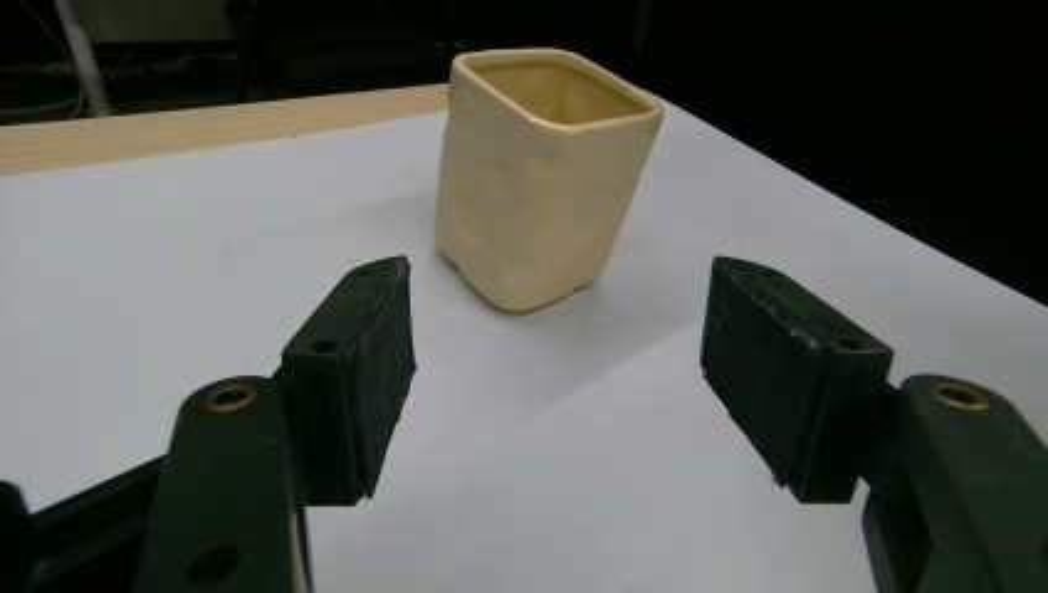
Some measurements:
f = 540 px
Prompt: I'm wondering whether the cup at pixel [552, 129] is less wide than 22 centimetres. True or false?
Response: true

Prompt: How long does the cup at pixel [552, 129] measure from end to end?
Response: 13.8 centimetres

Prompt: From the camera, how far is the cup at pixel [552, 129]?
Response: 21.5 centimetres

